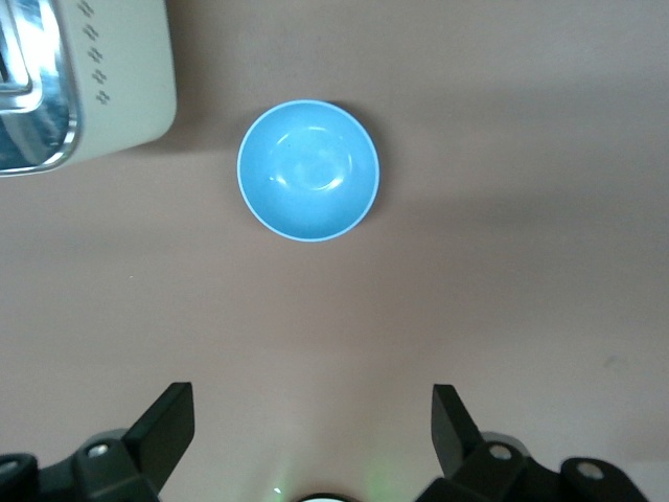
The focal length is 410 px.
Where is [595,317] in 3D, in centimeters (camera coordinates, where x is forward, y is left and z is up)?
(48.6, -31.2, -7.5)

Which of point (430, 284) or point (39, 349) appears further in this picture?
point (39, 349)

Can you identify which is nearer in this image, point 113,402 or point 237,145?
point 237,145

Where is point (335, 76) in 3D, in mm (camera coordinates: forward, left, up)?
(397, 3, 176)

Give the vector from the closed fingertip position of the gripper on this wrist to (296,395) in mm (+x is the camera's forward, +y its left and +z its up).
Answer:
(388, 46, -129)

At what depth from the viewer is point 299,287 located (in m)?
0.487

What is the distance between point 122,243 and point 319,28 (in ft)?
1.059

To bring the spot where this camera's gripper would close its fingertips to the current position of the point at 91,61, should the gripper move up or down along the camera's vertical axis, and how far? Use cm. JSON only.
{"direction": "up", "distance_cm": 18.8}

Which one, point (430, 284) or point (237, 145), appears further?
point (430, 284)

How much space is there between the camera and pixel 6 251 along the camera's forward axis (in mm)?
485

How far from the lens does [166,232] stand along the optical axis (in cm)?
46.7

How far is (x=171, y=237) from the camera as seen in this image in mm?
470

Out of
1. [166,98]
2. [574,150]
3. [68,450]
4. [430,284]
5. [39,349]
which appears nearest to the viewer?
[166,98]

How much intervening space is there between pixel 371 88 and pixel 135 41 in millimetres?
210

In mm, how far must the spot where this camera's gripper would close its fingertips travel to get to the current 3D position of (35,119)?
248

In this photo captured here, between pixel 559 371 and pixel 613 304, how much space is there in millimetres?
108

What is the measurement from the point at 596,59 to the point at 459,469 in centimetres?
42.6

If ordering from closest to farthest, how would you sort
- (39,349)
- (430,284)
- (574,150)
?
(574,150)
(430,284)
(39,349)

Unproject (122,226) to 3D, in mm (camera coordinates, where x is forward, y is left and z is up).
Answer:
(466, 249, 34)

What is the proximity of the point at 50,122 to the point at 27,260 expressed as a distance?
32.0cm

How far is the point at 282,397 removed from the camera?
1.819 ft

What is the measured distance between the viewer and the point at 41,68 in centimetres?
24.0

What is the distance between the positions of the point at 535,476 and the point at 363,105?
0.369 metres

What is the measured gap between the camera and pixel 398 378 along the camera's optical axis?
53.3cm

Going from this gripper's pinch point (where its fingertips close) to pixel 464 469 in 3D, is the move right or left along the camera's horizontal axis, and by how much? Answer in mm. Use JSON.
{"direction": "right", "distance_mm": 42}

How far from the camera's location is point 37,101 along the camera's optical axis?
9.74 inches

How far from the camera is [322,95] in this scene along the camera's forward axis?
1.329ft
